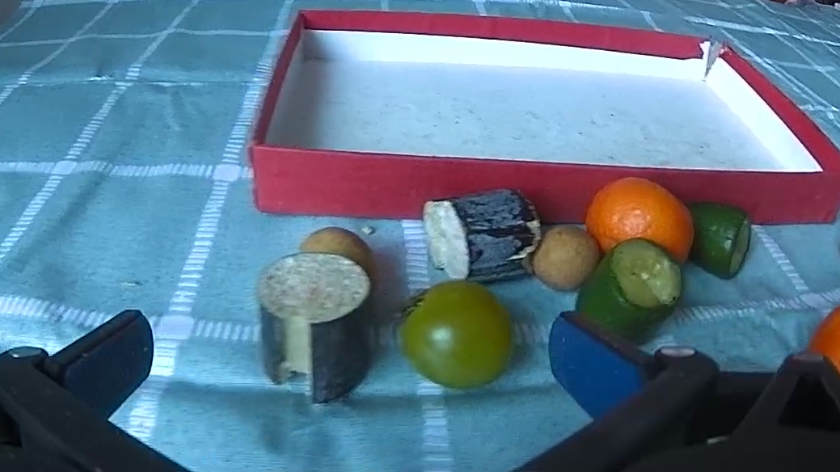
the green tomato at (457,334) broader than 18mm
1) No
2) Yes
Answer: 2)
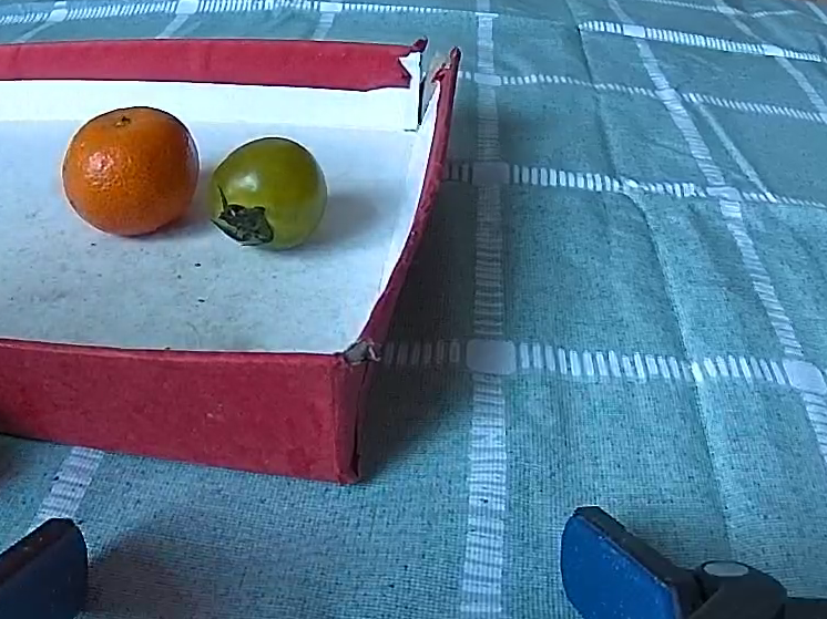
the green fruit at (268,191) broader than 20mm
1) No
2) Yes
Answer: 2)
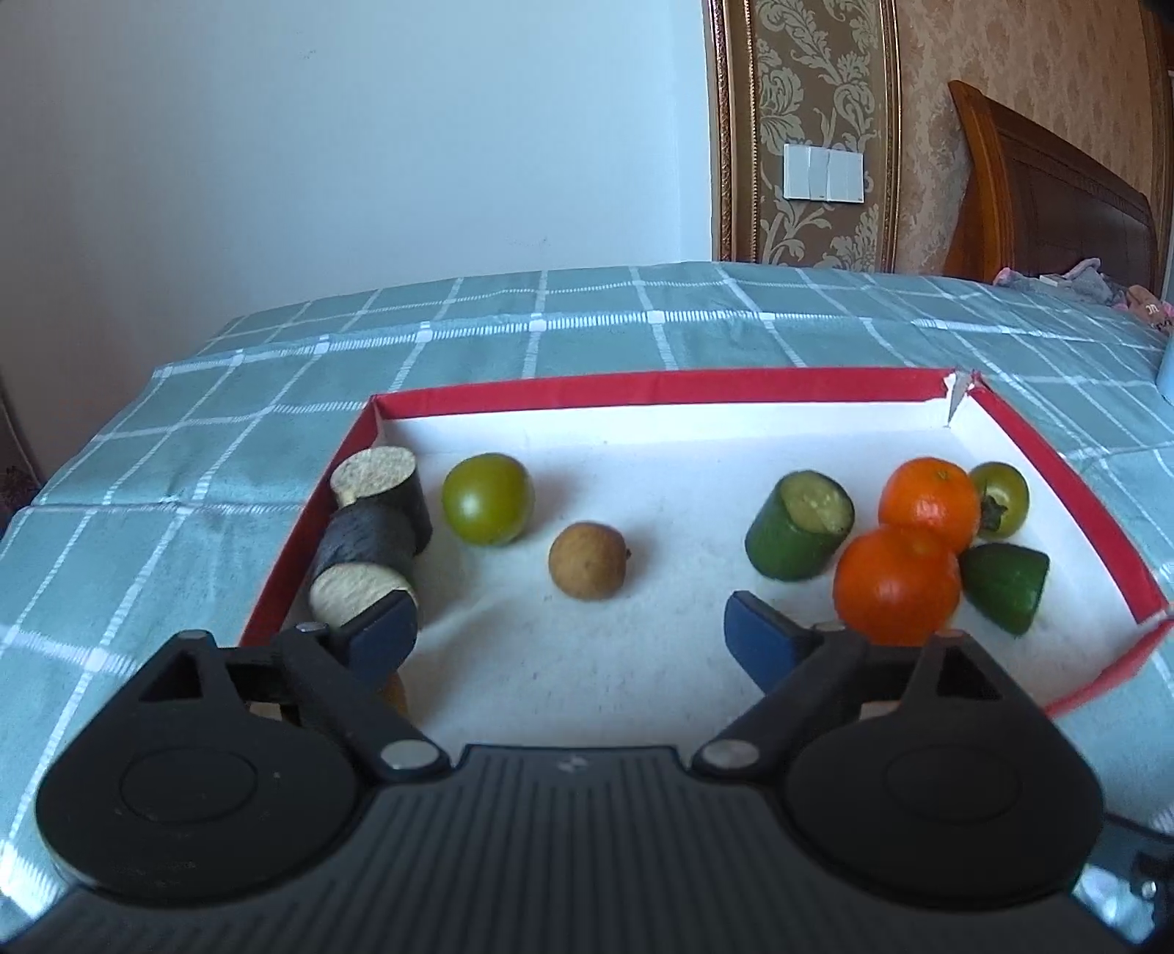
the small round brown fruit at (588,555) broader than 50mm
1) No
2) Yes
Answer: 1)
